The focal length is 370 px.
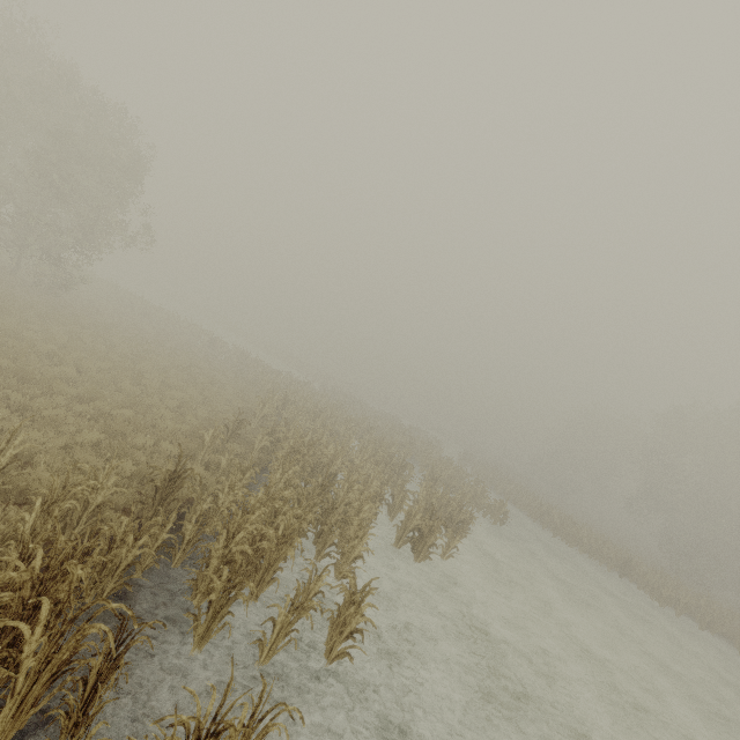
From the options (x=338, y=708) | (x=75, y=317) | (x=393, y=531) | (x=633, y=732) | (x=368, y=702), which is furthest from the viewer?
(x=75, y=317)

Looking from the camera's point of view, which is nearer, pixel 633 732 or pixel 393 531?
pixel 633 732

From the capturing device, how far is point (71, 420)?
9.36 metres

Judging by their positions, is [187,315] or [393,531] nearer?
[393,531]

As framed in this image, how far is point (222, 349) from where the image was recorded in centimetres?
3272

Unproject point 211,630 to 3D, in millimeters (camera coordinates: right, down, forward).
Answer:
(-2439, 4000, 5676)

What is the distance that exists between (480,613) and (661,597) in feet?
65.8

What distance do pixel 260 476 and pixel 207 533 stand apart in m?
4.56

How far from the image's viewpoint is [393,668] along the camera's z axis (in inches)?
297

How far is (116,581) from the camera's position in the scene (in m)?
5.79

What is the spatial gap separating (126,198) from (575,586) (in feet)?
107

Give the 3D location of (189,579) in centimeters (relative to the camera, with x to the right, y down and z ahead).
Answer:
(-310, 359, 633)

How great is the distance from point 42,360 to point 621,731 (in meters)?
20.3

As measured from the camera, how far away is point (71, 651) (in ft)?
12.8

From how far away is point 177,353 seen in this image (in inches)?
969

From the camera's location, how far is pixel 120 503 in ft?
25.1

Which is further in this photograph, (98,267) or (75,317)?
(98,267)

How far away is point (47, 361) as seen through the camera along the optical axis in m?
12.9

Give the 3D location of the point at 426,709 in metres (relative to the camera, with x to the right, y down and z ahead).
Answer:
(1.06, 6.39, 6.97)

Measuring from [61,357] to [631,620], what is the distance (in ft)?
90.1

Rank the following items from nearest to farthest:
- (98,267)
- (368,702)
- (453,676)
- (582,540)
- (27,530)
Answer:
(27,530), (368,702), (453,676), (582,540), (98,267)
